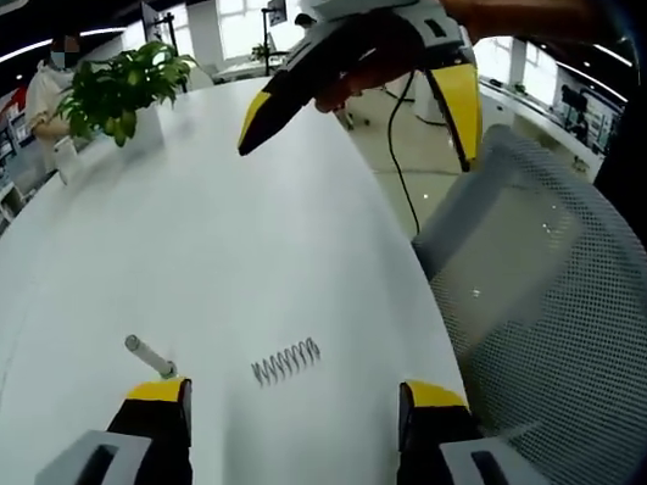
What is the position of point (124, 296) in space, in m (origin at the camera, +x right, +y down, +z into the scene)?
(-0.219, 0.055, 0.219)

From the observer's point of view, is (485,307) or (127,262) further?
(127,262)

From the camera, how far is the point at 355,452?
0.429 feet

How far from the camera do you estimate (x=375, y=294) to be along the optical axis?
22.9 cm

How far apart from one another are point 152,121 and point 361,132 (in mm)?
2542

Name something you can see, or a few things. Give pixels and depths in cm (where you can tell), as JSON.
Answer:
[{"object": "spring", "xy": [284, 361], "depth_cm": 18.2}, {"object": "mesh chair", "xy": [525, 279]}]

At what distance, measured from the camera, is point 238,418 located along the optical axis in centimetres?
14.6

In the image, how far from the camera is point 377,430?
0.142m

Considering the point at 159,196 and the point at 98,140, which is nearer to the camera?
the point at 159,196

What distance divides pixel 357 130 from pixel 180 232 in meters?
2.815

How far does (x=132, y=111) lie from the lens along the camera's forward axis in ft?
1.427

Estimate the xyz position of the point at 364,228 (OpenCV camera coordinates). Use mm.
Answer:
(48, -16, 295)

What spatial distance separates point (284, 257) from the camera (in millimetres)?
261

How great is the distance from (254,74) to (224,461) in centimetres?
349.6

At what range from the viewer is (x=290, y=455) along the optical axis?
129 millimetres

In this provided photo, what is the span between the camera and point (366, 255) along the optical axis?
0.264 m

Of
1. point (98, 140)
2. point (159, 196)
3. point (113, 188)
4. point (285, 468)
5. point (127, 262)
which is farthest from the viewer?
point (98, 140)

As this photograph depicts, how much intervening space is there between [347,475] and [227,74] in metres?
3.564
